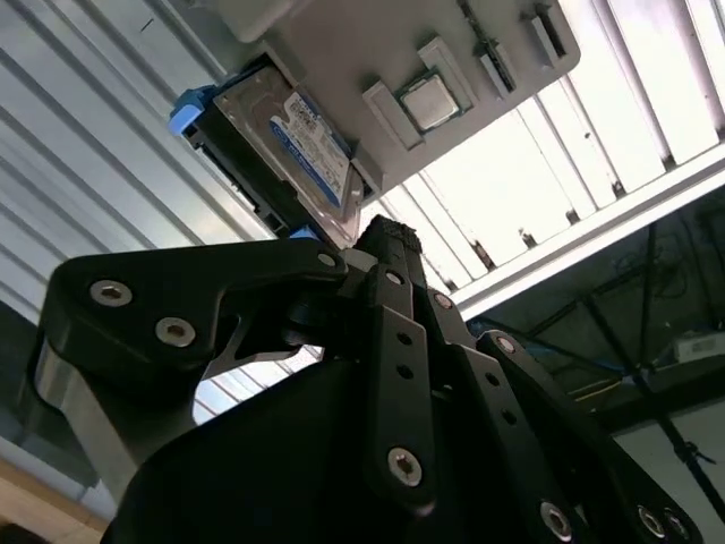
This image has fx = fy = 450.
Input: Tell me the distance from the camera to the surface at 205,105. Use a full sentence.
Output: The depth of the surface at 205,105 is 0.191 metres.
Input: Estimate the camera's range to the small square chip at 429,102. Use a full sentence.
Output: The small square chip at 429,102 appears at a camera distance of 0.317 metres.
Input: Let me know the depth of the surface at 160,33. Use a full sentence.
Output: In this image, the depth of the surface at 160,33 is roughly 0.317 metres.
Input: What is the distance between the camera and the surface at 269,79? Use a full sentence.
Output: The distance from the camera to the surface at 269,79 comes out to 0.264 metres.
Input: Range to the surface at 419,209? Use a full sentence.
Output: The surface at 419,209 appears at a camera distance of 0.381 metres.
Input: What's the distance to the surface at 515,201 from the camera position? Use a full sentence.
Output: The distance from the camera to the surface at 515,201 is 0.374 metres.
